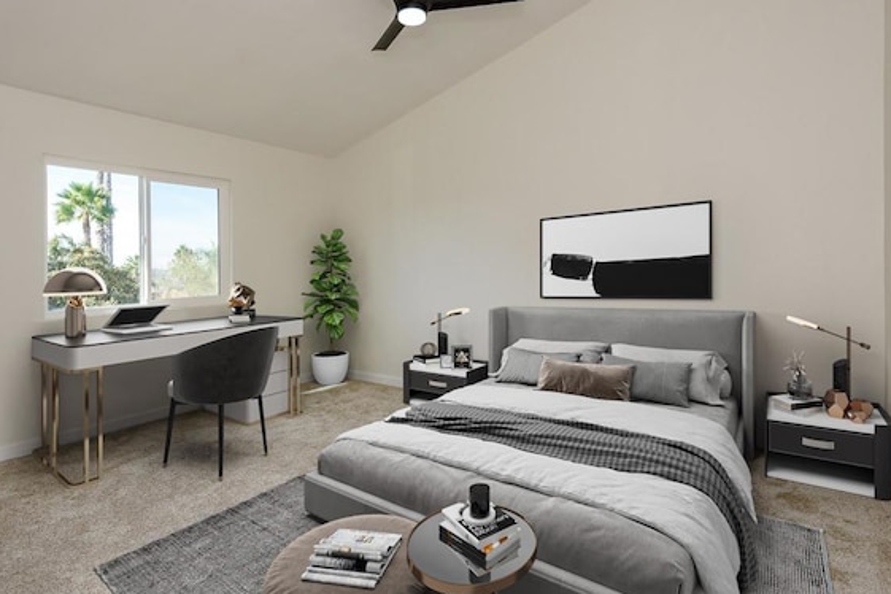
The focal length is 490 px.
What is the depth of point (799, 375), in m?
3.072
